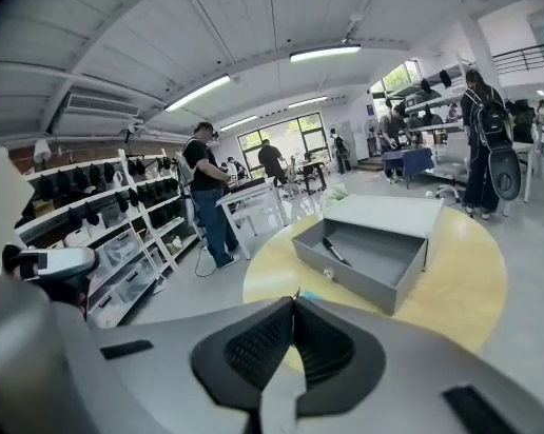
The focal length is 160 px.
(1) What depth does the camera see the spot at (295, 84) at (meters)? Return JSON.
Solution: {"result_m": 3.21}
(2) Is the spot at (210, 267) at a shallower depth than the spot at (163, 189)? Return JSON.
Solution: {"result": true}
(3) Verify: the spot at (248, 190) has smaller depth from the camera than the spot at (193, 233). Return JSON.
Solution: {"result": true}
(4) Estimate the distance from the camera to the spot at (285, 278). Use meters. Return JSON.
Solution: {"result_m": 0.31}
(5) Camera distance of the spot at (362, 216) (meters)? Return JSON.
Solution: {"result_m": 0.29}
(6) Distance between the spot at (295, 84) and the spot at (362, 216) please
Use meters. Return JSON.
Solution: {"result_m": 4.39}
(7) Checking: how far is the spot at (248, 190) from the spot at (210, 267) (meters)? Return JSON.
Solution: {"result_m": 1.12}
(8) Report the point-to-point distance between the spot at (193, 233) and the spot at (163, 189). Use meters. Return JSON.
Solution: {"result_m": 1.07}
